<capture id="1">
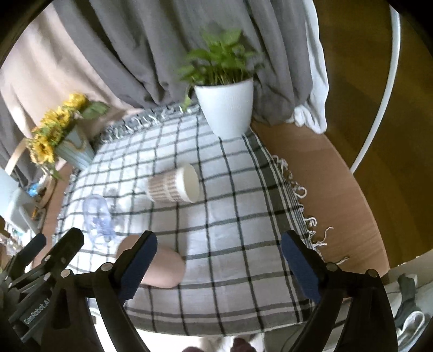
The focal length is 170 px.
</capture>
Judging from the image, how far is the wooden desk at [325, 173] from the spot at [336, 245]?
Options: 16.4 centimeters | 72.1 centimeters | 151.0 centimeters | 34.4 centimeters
16.4 centimeters

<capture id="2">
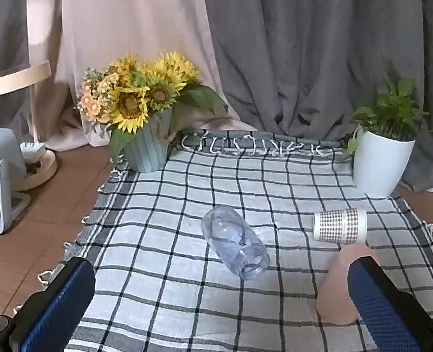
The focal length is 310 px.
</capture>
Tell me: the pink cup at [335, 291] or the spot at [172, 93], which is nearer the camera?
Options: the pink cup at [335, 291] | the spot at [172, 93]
the pink cup at [335, 291]

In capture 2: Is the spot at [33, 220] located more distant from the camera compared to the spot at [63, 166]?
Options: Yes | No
No

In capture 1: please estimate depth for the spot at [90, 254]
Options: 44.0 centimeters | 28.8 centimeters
28.8 centimeters

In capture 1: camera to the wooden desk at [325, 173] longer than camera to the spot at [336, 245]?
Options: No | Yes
Yes

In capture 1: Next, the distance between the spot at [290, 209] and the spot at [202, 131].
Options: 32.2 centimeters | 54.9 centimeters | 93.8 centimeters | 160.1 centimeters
32.2 centimeters

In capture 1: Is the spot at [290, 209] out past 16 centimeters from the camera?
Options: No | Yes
Yes

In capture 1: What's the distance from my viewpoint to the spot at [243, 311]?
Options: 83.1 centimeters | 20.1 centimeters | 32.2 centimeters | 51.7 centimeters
20.1 centimeters

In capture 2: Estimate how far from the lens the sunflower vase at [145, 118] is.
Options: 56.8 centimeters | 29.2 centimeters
56.8 centimeters

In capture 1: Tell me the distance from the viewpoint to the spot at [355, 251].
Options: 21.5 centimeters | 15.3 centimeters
21.5 centimeters

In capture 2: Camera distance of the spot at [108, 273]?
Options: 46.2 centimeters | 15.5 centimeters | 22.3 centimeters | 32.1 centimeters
46.2 centimeters

